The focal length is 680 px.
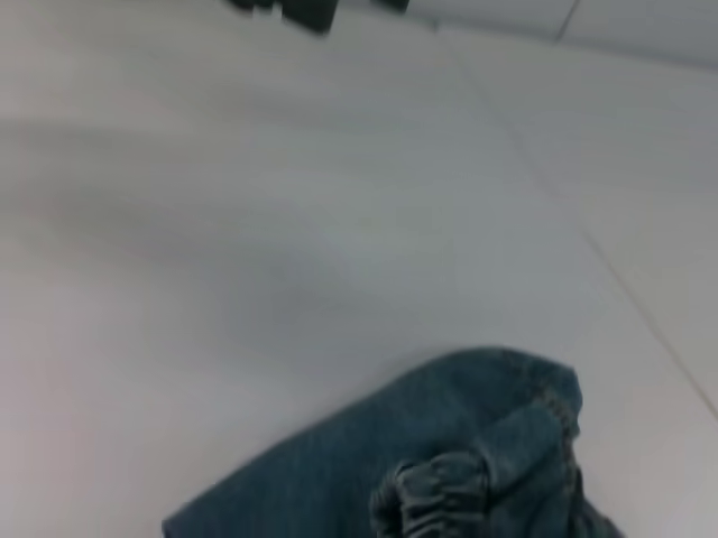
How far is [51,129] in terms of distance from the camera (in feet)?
1.609

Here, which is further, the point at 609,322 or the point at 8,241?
the point at 609,322

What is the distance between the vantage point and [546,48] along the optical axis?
36.46 inches

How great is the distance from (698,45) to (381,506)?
942 millimetres

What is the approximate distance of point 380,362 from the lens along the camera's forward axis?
41.4cm

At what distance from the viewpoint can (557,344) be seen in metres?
0.473

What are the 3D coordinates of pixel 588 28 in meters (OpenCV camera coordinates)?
(0.300, -0.328, 0.927)

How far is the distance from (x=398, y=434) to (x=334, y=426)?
34mm

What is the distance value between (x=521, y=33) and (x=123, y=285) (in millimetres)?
693

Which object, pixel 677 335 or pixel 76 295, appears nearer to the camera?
pixel 76 295

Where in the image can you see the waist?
[431,494]

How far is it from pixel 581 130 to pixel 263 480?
585 mm

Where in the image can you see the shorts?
(449, 447)

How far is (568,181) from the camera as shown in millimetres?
664

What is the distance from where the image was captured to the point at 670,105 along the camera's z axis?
2.959ft

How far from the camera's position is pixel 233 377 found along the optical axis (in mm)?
375

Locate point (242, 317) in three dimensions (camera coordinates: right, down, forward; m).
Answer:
(-0.074, 0.028, 0.409)

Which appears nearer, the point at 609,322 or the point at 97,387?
the point at 97,387

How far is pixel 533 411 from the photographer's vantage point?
37.2 centimetres
